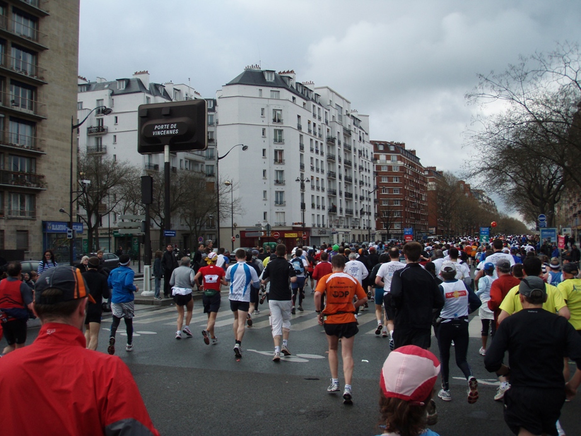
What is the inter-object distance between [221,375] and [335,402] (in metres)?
2.09

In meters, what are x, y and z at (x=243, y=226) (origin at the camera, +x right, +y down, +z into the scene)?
(-6.19, 1.08, 63.37)

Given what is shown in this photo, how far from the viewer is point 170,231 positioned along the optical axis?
60.4ft

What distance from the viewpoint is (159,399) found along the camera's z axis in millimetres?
6077

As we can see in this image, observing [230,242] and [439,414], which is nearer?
[439,414]

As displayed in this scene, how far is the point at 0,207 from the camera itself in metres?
33.9

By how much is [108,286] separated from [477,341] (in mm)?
7285

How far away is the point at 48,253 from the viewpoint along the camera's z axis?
13.5m

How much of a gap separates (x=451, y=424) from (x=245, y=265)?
497 cm

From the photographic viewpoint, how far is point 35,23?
35861 mm

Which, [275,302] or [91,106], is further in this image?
[91,106]

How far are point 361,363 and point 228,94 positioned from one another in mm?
60817

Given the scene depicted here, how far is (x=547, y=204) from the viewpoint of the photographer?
51.0 meters

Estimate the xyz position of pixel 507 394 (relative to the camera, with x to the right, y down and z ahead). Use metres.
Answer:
(1.73, 1.40, 3.81)

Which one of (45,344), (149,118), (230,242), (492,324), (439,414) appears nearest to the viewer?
(45,344)

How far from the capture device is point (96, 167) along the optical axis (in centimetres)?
4249

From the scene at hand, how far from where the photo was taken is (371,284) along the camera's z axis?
40.4ft

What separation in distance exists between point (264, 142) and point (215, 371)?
5899 cm

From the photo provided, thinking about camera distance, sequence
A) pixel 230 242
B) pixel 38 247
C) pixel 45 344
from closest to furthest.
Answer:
pixel 45 344
pixel 38 247
pixel 230 242

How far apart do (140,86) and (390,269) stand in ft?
205

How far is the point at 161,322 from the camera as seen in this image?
12.6m

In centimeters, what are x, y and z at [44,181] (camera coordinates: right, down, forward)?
(-1873, -279, 3639)

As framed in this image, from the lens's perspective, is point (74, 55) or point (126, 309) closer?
point (126, 309)
